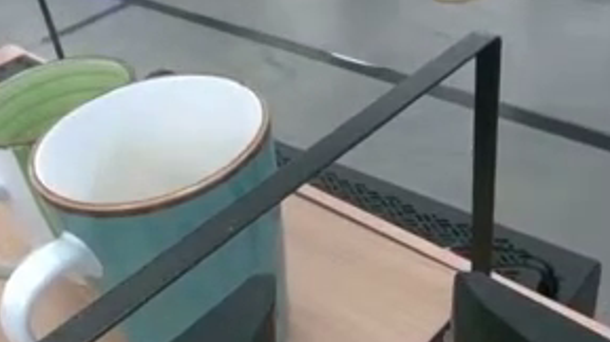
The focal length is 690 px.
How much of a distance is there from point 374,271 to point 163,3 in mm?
3104

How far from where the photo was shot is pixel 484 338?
0.293 ft

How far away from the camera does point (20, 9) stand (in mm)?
3456

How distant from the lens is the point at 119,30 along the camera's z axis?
10.118 feet

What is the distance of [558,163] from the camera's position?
1.872 m

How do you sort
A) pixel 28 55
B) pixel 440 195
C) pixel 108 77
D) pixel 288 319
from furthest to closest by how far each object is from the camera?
1. pixel 440 195
2. pixel 28 55
3. pixel 108 77
4. pixel 288 319

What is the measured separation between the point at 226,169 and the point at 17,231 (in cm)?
26.0

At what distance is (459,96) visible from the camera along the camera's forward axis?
2223mm

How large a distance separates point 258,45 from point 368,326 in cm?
250.6

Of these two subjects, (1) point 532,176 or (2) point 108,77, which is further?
(1) point 532,176

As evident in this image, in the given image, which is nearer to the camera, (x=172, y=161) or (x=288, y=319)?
(x=172, y=161)

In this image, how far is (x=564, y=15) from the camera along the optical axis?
8.574ft

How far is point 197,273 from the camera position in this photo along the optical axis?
0.258 metres

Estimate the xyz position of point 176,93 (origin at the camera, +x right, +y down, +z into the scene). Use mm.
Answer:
(-58, -34, 304)

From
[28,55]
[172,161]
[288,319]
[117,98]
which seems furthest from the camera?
[28,55]

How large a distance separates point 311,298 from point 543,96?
199.1cm

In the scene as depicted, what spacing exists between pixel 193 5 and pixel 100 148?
3.048 m

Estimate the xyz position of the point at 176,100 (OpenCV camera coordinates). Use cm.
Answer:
(-5.7, -3.1, 30.1)

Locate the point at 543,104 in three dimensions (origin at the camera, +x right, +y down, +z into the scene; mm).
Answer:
(739, -206, 2121)

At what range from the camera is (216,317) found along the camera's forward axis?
8.7cm

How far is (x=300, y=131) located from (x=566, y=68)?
3.024ft

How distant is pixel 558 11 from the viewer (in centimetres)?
265.3

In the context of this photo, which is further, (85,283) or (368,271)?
(368,271)
